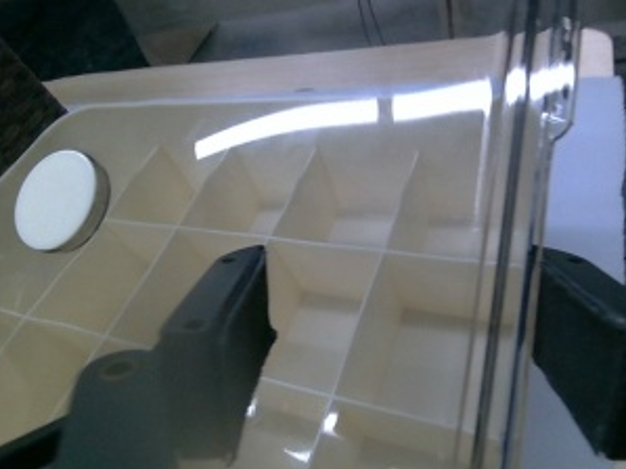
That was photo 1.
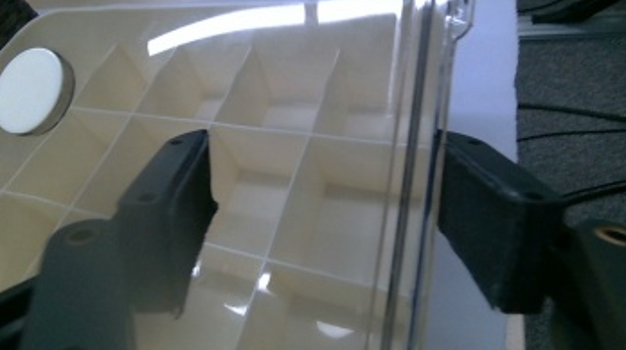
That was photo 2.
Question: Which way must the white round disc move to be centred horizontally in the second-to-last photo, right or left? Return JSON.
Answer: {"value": "right"}

